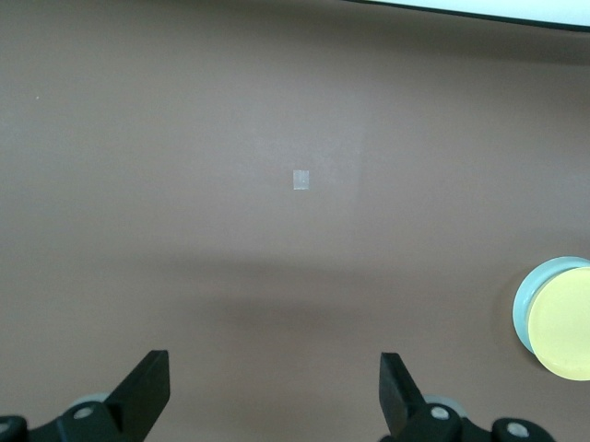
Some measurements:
Q1. The point at 55,104 is how far from the camera, in cm?
A1. 54.3

Q2. Camera-to-point at 548,418 range, in cm?
A2. 61.1

Q3. Work out how far the point at 327,345 is from the camera's viewpoint. Answer in cm.
A3. 58.9

